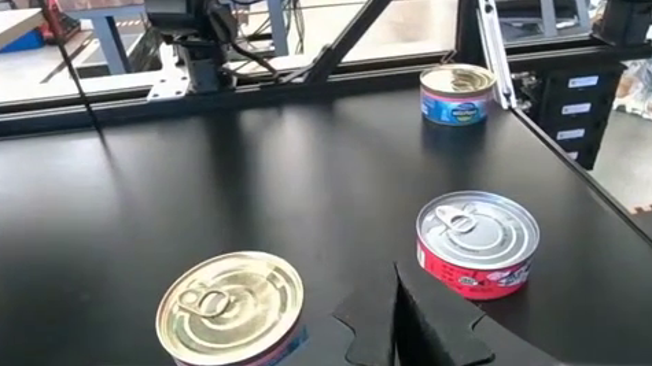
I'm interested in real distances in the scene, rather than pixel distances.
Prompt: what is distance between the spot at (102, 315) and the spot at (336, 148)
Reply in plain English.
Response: Measured point to point, the spot at (102, 315) and the spot at (336, 148) are 268 mm apart.

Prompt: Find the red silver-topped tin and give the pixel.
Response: (478, 240)

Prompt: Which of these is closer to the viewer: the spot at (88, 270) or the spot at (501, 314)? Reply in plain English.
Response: Looking at the spot at (88, 270) and the spot at (501, 314), what sits nearer the lens is the spot at (501, 314).

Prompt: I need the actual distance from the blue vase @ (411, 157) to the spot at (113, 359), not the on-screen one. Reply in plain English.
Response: The camera can't see the blue vase from here.

